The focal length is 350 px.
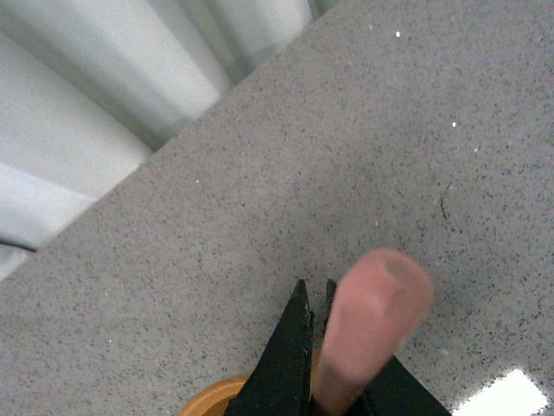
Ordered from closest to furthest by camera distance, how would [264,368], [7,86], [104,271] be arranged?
1. [264,368]
2. [7,86]
3. [104,271]

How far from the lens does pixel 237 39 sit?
0.36m

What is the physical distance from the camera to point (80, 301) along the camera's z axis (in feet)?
1.07

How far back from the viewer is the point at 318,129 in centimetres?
30.7

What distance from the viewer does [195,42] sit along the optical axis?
30.4 cm

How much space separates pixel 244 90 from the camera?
343 mm

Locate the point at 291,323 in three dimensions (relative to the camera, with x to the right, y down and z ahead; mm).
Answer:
(3, 25, 79)

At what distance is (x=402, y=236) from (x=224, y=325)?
0.16 metres

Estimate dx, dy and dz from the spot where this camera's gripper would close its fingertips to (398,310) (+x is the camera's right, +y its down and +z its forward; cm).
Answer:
(1.5, -0.4, -3.7)

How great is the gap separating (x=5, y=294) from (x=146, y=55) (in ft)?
0.94

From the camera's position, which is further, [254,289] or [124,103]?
[124,103]

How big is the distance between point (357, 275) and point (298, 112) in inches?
10.60

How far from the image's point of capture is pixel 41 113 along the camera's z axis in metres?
0.27

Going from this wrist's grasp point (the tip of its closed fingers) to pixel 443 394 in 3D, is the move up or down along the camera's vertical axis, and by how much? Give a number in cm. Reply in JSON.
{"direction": "down", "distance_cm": 9.7}

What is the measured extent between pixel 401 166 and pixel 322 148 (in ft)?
0.22

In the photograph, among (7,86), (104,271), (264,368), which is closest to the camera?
(264,368)

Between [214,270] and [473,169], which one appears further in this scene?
[214,270]

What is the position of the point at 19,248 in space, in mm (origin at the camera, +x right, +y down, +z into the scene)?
(-275, 38, 364)

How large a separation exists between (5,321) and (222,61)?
1.129ft

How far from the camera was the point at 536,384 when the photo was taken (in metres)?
0.21

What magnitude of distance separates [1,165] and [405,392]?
32.7 cm

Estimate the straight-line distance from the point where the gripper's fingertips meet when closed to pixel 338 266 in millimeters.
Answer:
172

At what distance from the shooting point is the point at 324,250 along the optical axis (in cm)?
27.4

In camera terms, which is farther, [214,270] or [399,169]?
[214,270]

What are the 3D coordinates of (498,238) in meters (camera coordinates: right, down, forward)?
(0.155, 0.018, 0.239)

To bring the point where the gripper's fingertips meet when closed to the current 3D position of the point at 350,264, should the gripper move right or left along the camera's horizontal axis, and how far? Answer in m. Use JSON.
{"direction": "right", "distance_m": 0.048}

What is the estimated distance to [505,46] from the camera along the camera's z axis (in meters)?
0.28
